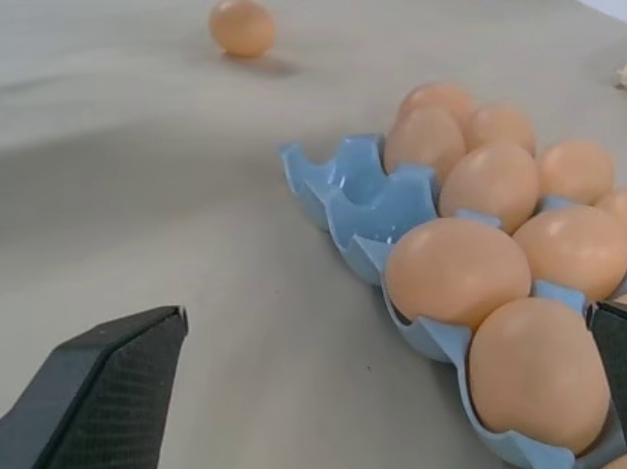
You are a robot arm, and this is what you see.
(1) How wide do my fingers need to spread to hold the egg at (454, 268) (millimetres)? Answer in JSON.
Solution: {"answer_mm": 48}
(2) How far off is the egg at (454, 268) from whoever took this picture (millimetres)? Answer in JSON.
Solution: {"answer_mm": 194}
